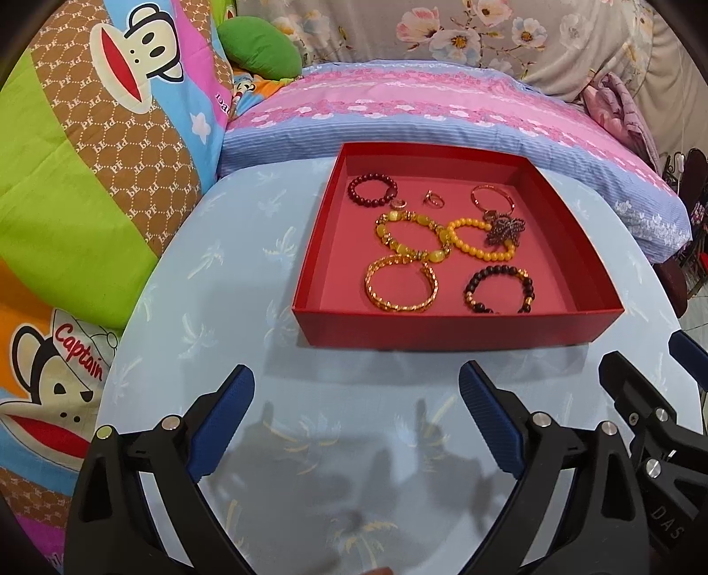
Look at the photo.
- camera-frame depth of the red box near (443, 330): 15.6 cm
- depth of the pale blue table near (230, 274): 24.5 cm
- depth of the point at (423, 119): 39.0 cm
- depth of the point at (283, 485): 13.4 cm
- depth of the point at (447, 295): 21.0 cm
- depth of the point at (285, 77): 67.3 cm
